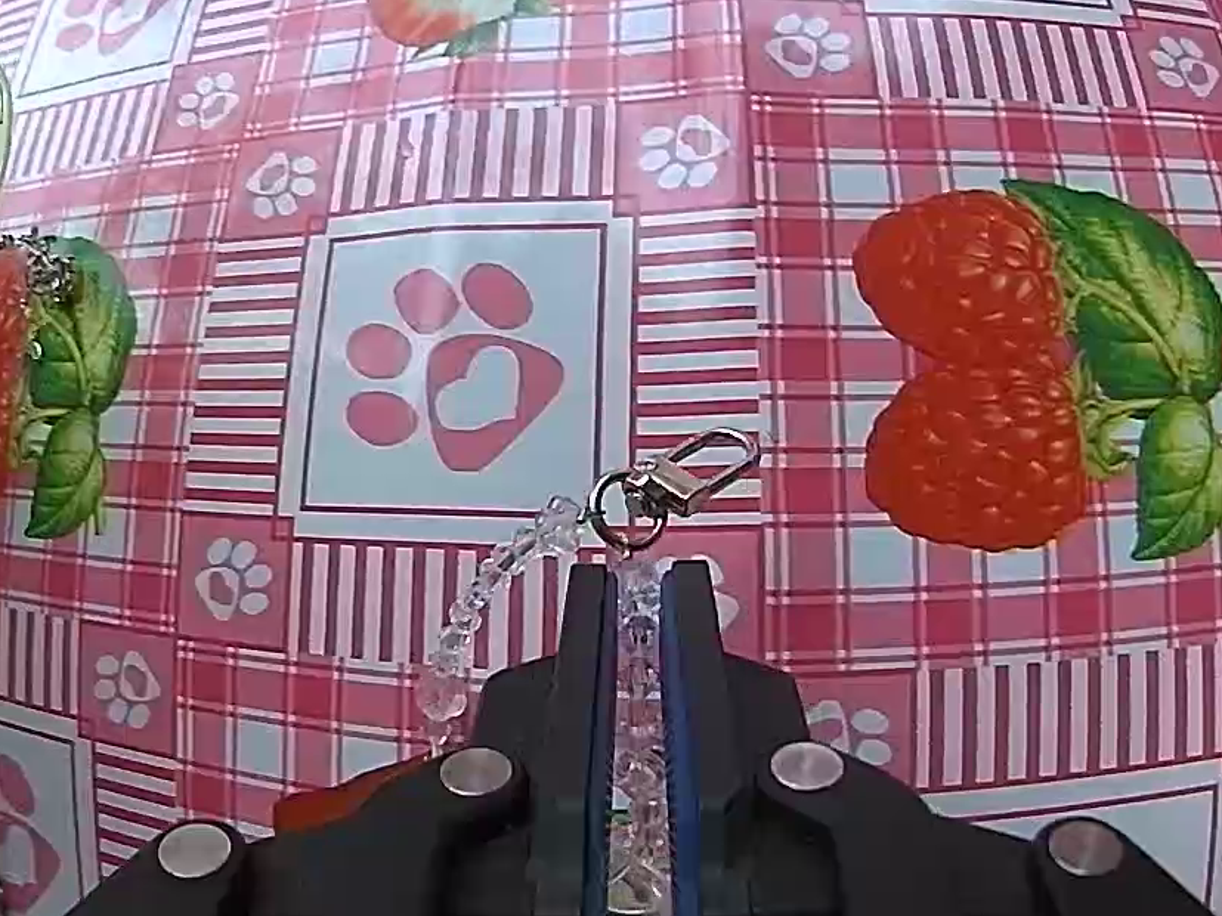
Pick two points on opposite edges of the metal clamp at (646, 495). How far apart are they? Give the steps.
Real span ≈ 3.5 cm
Opposite edges: (595, 533), (737, 430)
Apparent span = √((737 - 595)² + (533 - 430)²) = 175 px
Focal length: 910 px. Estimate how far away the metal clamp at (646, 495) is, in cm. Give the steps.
Depth = focal length × real span / apparent span = 910 × 3.5 / 175 = 18.2 cm
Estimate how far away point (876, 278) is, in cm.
18.5
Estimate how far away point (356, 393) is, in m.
0.192
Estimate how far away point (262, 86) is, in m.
0.222
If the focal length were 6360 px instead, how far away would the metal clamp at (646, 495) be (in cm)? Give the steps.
Depth = focal length × real span / apparent span = 6360 × 3.5 / 175 = 127.2 cm
